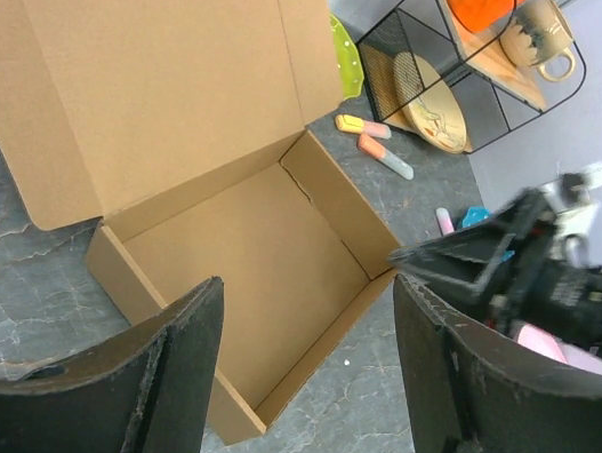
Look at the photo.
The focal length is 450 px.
(1) depth check: pixel (448, 38) vs pixel (240, 410), which is farther
Solution: Pixel (448, 38).
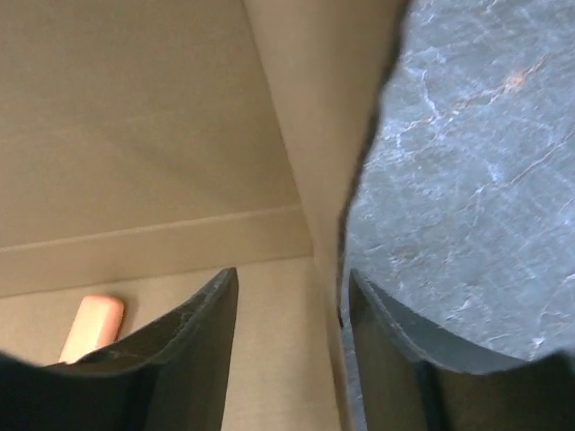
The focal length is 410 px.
(2) depth check: pixel (551, 267) vs pixel (105, 210), which is farther
Solution: Pixel (551, 267).
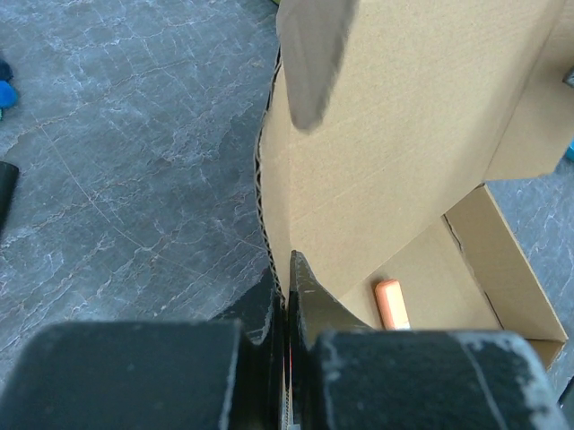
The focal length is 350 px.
(3) depth check: pixel (496, 285) vs pixel (384, 203), which is farther
Solution: Pixel (496, 285).
